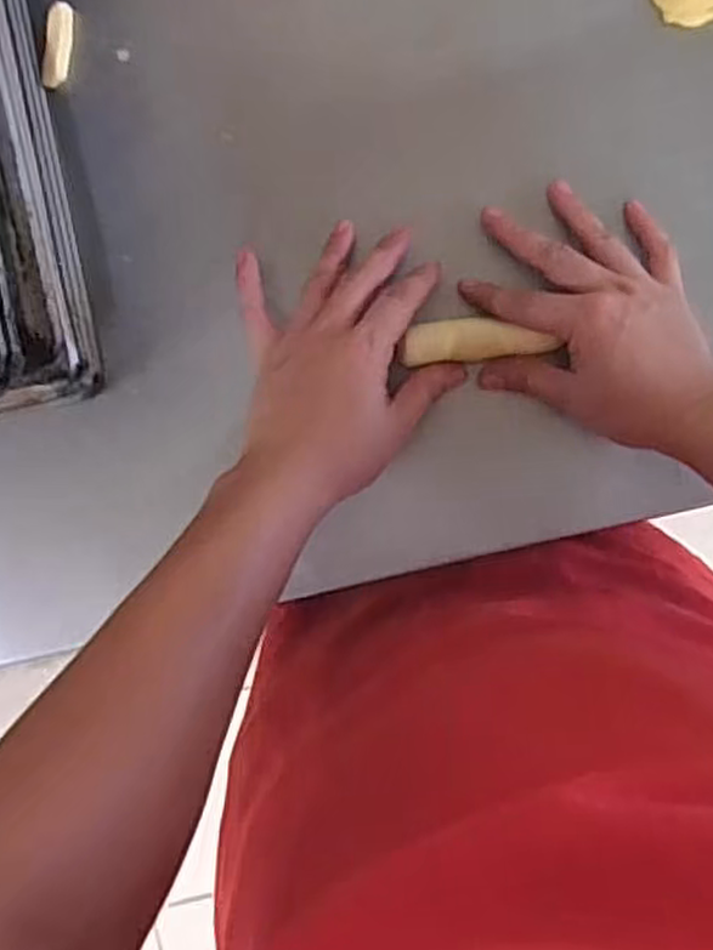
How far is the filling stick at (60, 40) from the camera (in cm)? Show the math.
Edge pixels: (62, 0), (54, 90)
Actual size ≈ 5.7 cm
Size in pixels = √((62 − 54)² + (90 − 0)²) = 90 px
Focal length ≈ 830 px
Depth = focal length × actual size / size in pixels = 830 × 5.7 / 90 = 52.6 cm
